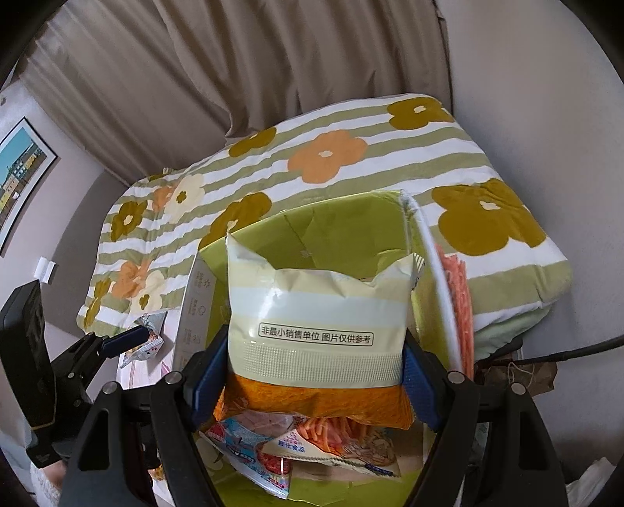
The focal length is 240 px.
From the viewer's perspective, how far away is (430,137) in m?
0.637

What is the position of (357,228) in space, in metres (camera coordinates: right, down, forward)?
(0.048, -0.040, 0.257)

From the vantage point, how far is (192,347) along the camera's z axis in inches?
8.47

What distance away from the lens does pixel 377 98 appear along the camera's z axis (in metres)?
0.857

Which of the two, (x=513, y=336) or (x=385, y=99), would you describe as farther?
(x=385, y=99)

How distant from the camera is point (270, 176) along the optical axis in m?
0.831

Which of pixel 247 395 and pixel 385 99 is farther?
pixel 385 99

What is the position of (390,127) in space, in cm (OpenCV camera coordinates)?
(27.7, -49.7, 73.3)

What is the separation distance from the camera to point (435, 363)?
7.8 centimetres

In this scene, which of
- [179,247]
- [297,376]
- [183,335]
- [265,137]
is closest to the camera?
[297,376]

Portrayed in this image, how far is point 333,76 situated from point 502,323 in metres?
1.205

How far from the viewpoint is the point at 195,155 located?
4.323 feet

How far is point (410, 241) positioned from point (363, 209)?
0.060m

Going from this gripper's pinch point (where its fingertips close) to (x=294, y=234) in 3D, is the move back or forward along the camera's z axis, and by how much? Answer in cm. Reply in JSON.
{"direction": "forward", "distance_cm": 13.8}

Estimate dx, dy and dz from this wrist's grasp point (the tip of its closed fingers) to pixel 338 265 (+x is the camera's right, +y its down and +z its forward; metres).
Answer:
(0.029, -0.037, 0.166)

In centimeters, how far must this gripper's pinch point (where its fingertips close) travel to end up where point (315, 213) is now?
15.0

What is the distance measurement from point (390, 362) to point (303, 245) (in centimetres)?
20.5

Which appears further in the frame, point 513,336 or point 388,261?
point 513,336

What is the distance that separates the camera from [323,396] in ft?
0.280

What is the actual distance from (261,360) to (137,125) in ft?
5.643

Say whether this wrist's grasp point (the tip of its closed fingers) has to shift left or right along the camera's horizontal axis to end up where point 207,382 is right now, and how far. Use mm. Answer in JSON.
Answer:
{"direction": "left", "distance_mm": 39}

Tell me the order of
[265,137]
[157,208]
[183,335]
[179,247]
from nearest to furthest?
[183,335], [179,247], [265,137], [157,208]

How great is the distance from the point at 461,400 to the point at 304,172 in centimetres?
80.0

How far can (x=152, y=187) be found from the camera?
119.8 centimetres

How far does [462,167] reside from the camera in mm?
529

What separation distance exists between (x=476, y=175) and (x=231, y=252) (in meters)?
0.643

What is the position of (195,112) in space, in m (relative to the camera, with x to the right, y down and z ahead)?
(-0.662, -0.856, 1.031)
